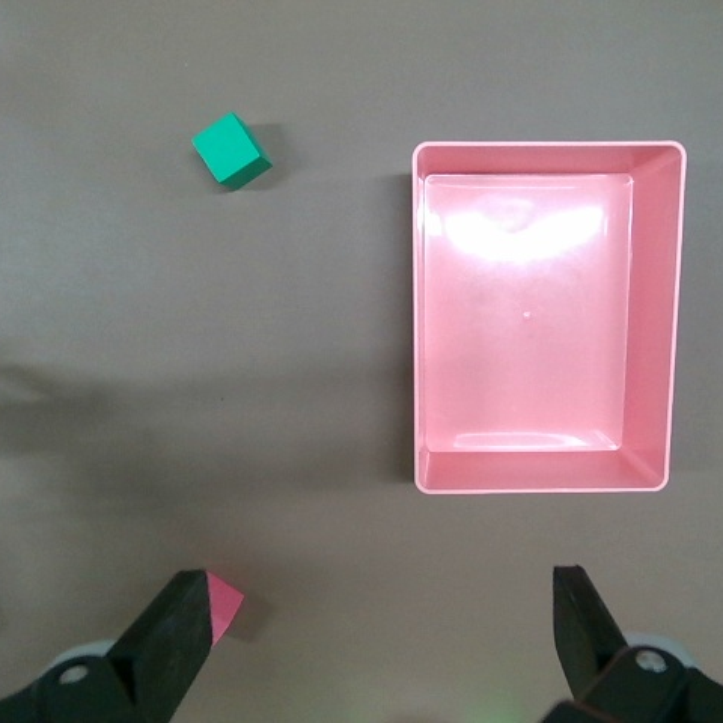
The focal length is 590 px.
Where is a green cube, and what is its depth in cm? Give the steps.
Pixel: (228, 146)
Edge pixels: (209, 167), (254, 137)
Span in the image = sqrt((254 - 209)**2 + (167 - 137)**2) = 54 px
True span ~ 5.2 cm
Distance = focal length * true span / span in the image = 590 * 5.2 / 54 = 56.8 cm
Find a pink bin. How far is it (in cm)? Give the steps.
Pixel: (549, 241)
Edge pixels: (549, 143), (549, 491)
Span in the image = 491 - 143 = 348 px
True span ~ 32.7 cm
Distance = focal length * true span / span in the image = 590 * 32.7 / 348 = 55.4 cm
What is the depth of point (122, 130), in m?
0.60
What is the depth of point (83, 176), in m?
0.60
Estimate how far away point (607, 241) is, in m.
0.61
